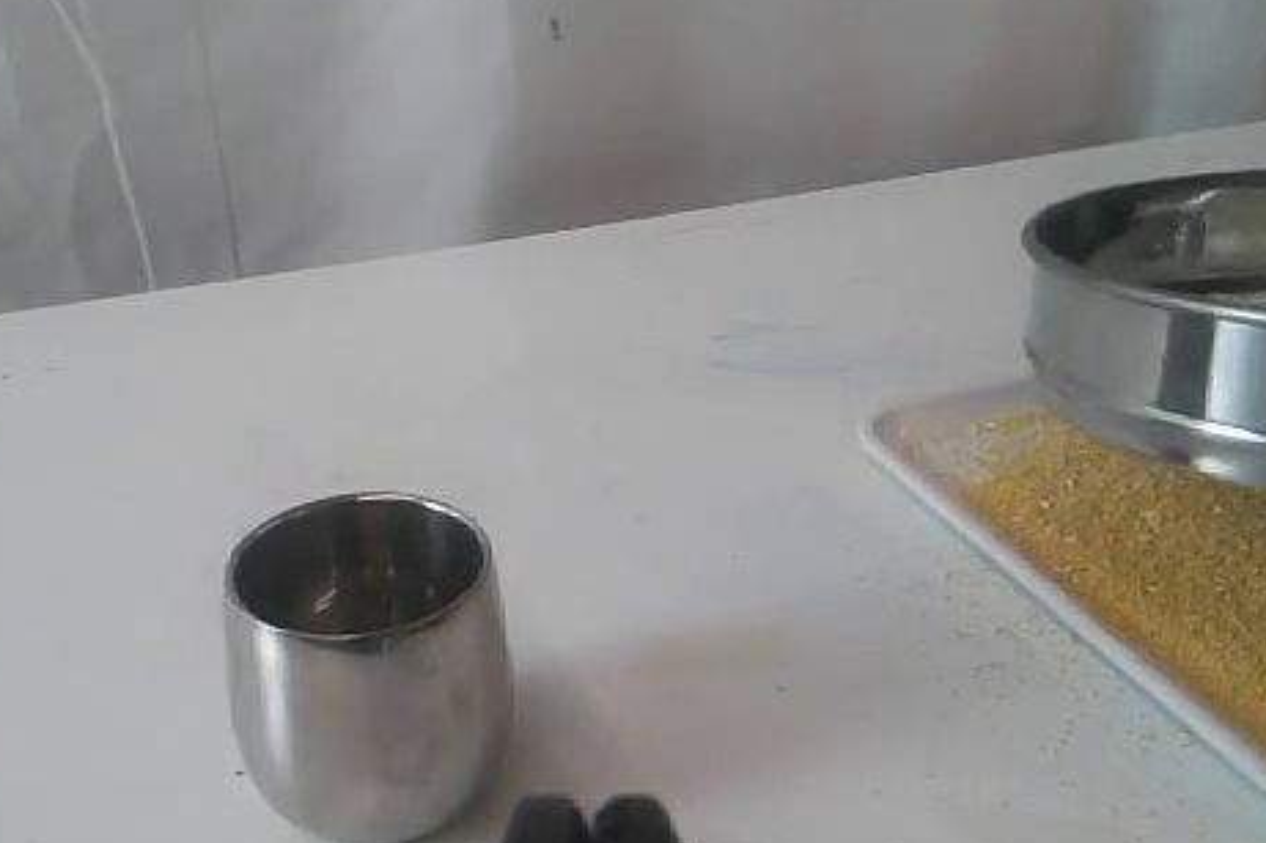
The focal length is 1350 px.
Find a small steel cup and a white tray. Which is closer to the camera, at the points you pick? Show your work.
Small steel cup: pixel (366, 660), depth ≈ 31.2 cm
White tray: pixel (1124, 654), depth ≈ 41.5 cm
Depths: 31.2 < 41.5
Answer: small steel cup
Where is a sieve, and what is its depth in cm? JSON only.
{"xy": [1234, 361], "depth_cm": 30.8}
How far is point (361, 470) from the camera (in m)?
0.531
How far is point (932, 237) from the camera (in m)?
0.751
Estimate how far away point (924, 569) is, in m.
0.464
